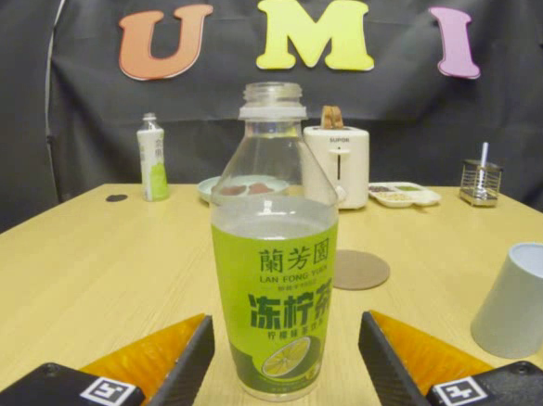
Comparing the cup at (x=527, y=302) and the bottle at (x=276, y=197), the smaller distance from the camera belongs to the bottle.
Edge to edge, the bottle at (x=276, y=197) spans 0.053 m.
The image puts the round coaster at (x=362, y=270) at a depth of 0.331 m.
